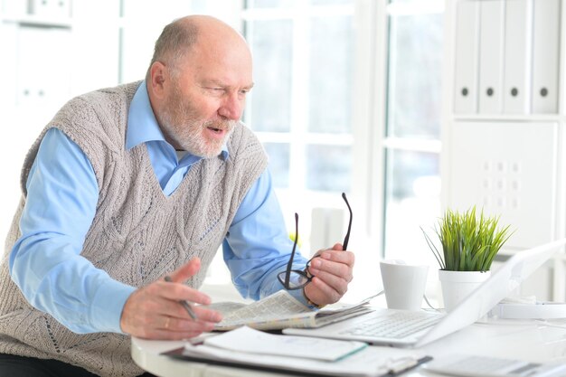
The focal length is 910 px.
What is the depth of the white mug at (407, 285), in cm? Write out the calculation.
Opposite edges: (403, 261), (403, 310)
Real size ≈ 9.9 cm
Apparent size = 310 - 261 = 49 px
Depth = focal length × real size / apparent size = 910 × 9.9 / 49 = 183.9 cm
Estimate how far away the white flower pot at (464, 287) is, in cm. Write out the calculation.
Opposite edges: (438, 274), (490, 274)
Real size ≈ 10.5 cm
Apparent size = 490 - 438 = 52 px
Depth = focal length × real size / apparent size = 910 × 10.5 / 52 = 183.8 cm
